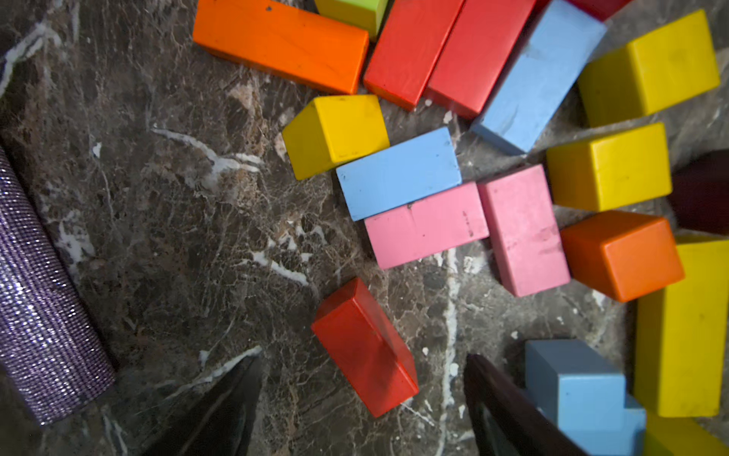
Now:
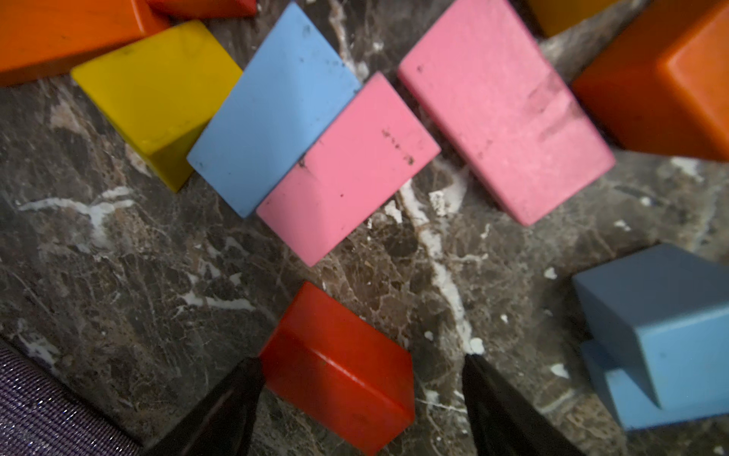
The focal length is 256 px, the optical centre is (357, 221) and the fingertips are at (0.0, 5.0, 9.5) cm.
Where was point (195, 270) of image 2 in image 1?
[276, 238]
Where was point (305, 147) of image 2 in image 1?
[415, 198]
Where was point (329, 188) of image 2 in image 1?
[418, 228]
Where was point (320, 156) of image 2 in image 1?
[422, 207]
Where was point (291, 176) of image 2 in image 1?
[398, 210]
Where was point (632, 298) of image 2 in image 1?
[558, 360]
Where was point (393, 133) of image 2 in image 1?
[468, 215]
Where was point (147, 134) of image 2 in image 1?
[338, 150]
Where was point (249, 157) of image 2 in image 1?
[378, 188]
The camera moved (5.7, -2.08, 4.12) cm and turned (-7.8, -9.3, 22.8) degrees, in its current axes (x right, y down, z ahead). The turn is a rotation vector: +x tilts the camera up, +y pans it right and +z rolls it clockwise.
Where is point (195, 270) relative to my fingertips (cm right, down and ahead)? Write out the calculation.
Same point in image 1: (276, 238)
Lens distortion: small
Corrected for the turn = (276, 238) rotated by (7.8, 9.3, -22.8) degrees = (325, 225)
Disparity in x = 325 - 195 = 130 px
Pixels from centre = 325 - 357 = -32 px
Depth = (focal length · move right - pixels from centre · move ahead) / disparity = (256 · 5.7 - (-32) · 4.12) / 130 = (1459.2 - (-131.84)) / 130 = 1591.04 / 130 = 12.2 cm
Right of the camera = (x - centre x) · depth / focal length = (195 - 357) · 12.2 / 256 = -7.7 cm
Down from the camera = (y - centre y) · depth / focal length = (270 - 221) · 12.2 / 256 = 2.3 cm
Offset = (right, down, depth) - fingertips = (-7.7, 2.3, 12.2) - (0.0, 5.0, 9.5) = (-7.7, -2.7, 2.7) cm
If I closed now, would that point be between the fingertips? no
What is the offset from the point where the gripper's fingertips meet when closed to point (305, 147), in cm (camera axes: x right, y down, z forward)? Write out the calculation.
Same point in image 1: (415, 198)
Lens distortion: small
Corrected for the turn = (415, 198) rotated by (7.8, 9.3, -22.8) degrees = (440, 130)
Disparity in x = 440 - 305 = 135 px
Pixels from centre = 440 - 357 = 83 px
Depth = (focal length · move right - pixels from centre · move ahead) / disparity = (256 · 5.7 - 83 · 4.12) / 135 = (1459.2 - 341.96) / 135 = 1117.24 / 135 = 8.3 cm
Right of the camera ≈ -1.7 cm
Down from the camera ≈ -2.2 cm
Offset = (right, down, depth) - fingertips = (-1.7, -2.2, 8.3) - (0.0, 5.0, 9.5) = (-1.7, -7.2, -1.2) cm
If I closed now, would that point be between the fingertips? no
